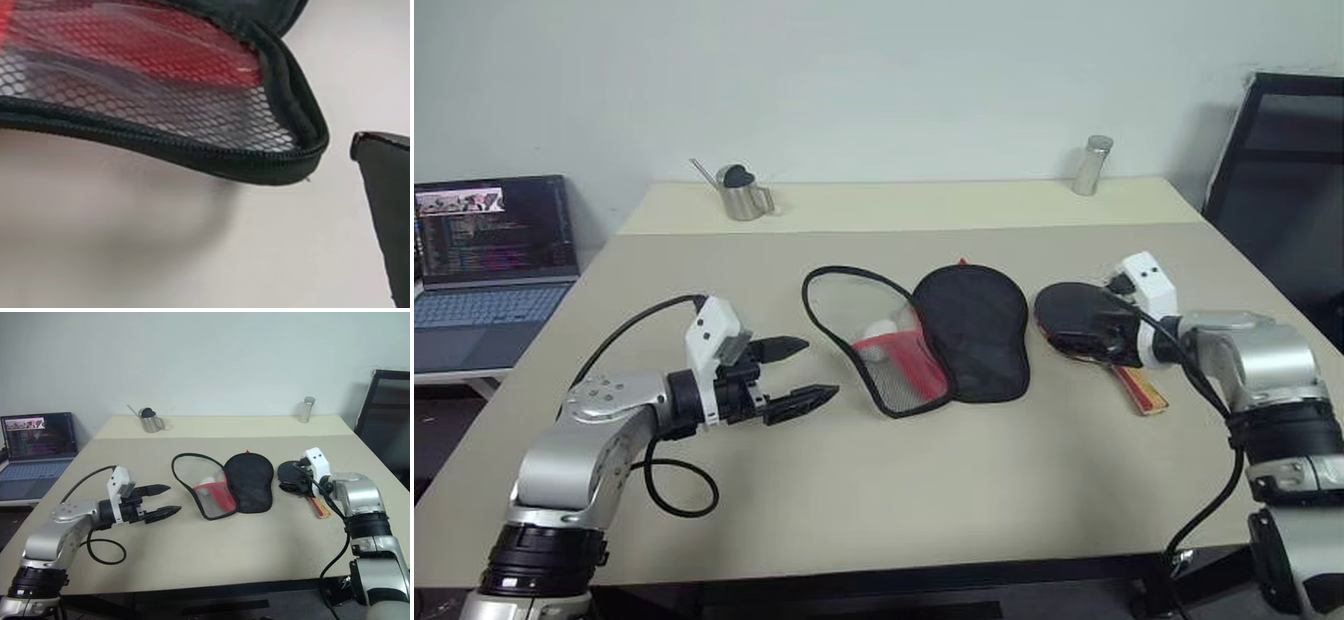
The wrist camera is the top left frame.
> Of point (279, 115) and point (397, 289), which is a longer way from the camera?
Point (279, 115)
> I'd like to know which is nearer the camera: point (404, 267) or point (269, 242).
Point (404, 267)
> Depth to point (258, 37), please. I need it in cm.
Approximately 25.6 centimetres
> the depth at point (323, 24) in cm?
Approximately 30.7 centimetres
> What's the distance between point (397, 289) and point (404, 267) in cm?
Approximately 0.5 centimetres
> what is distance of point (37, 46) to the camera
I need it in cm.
Approximately 20.2 centimetres
